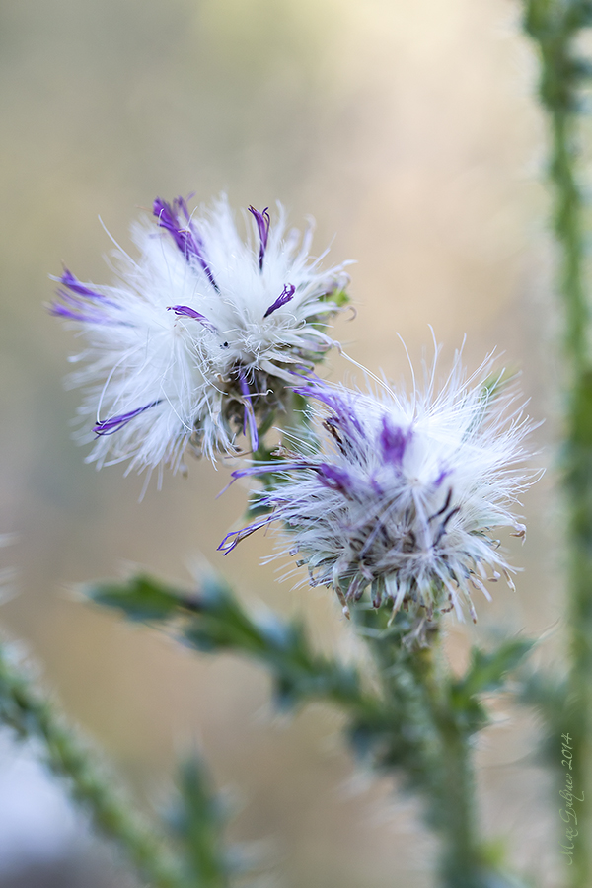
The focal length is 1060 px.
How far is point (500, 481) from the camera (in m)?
0.084
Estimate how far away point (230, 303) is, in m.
0.089
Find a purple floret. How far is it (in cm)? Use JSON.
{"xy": [183, 233], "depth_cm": 8.9}
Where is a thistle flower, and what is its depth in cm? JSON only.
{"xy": [401, 489], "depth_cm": 7.9}
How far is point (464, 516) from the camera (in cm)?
8.2
